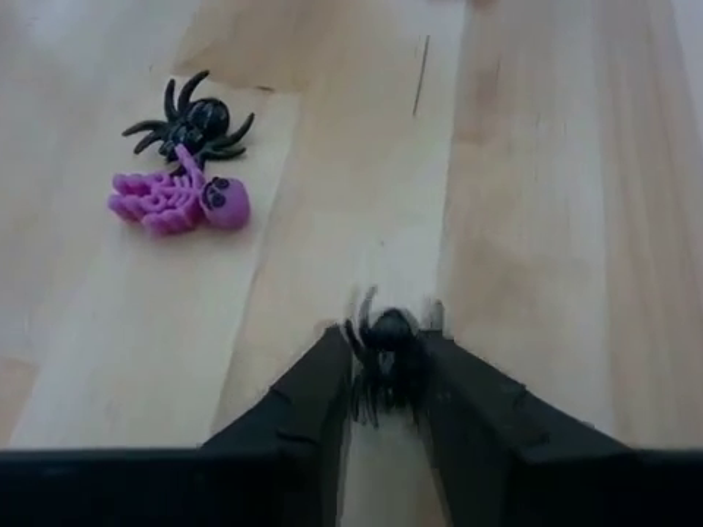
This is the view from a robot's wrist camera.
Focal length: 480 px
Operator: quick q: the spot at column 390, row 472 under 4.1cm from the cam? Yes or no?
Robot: no
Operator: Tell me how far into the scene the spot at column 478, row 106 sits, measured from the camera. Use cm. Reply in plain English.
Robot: The camera's distance to the spot at column 478, row 106 comes out to 14.5cm.
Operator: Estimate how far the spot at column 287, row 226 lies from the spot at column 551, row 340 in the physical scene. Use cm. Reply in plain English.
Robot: The direct distance between the spot at column 551, row 340 and the spot at column 287, row 226 works out to 7.2cm.
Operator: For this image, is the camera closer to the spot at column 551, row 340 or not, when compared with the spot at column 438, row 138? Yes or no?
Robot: yes
